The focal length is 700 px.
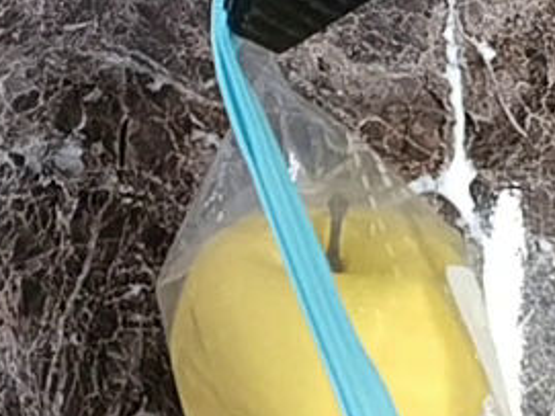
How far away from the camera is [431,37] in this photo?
256 mm

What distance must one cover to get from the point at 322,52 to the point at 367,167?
4.8cm

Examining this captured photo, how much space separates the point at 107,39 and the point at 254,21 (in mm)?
139

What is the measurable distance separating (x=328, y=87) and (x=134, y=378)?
0.389 ft

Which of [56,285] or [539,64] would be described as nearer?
[56,285]

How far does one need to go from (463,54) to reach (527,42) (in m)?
0.029

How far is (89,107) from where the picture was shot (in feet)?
0.782

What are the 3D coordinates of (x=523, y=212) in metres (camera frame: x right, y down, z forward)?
(0.085, 0.001, 0.234)

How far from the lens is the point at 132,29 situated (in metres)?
0.250

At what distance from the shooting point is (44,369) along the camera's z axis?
20.8 cm

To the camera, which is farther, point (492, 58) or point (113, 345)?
point (492, 58)

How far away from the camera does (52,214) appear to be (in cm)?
22.5

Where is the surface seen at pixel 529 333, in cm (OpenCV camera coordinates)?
(8.3, 4.2, 22.0)

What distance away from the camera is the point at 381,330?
0.128m

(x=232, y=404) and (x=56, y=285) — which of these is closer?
(x=232, y=404)

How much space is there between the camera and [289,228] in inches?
4.29

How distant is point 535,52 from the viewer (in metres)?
0.257
